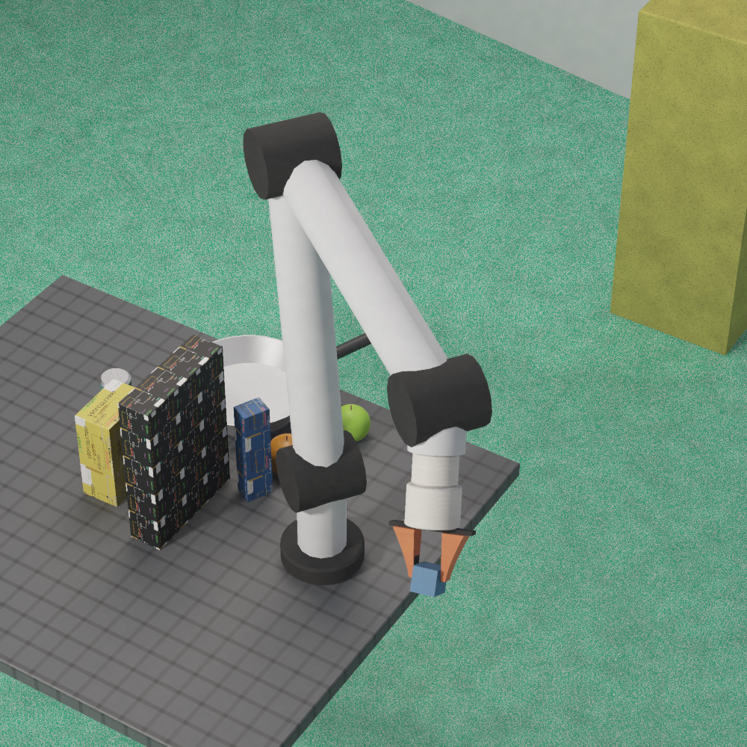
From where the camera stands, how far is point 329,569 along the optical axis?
3.30 m

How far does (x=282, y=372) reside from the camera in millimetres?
3706

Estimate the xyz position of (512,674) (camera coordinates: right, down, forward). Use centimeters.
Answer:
(27.1, 58.5, 413.3)

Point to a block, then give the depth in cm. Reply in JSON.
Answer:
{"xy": [427, 580], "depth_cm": 285.8}

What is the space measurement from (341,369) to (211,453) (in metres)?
1.44

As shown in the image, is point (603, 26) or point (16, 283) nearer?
point (16, 283)

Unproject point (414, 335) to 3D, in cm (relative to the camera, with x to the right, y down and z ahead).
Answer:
(5.5, -5.1, 284.4)

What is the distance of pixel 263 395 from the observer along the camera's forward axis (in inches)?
144.06

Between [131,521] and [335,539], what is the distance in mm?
334

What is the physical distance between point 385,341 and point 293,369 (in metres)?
0.30

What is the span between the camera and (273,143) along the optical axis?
2.92 meters

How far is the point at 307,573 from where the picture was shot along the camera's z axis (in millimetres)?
3305

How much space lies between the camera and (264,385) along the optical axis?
3680mm

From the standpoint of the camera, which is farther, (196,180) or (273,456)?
(196,180)

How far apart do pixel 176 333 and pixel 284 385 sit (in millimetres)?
245

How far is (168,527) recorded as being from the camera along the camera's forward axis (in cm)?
337.6

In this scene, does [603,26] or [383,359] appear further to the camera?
[603,26]

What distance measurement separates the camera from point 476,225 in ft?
17.23
